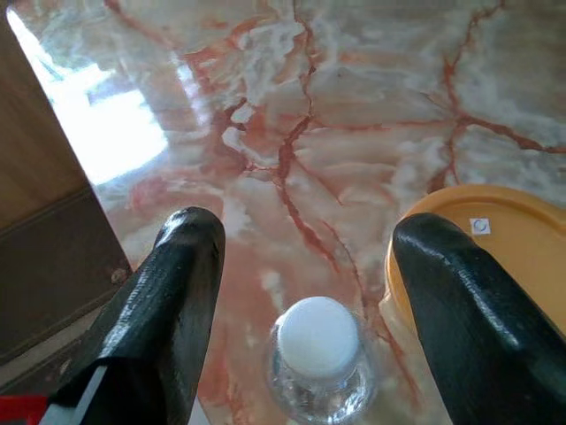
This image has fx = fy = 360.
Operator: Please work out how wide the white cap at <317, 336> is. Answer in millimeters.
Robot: roughly 25 millimeters
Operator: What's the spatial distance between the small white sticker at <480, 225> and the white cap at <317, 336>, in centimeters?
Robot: 16.3 centimeters
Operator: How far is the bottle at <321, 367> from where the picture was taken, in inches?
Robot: That's 4.3 inches.
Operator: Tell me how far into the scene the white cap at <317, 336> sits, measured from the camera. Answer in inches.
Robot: 4.5 inches, roughly.
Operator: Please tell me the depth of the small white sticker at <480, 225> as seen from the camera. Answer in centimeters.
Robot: Roughly 22.6 centimeters.
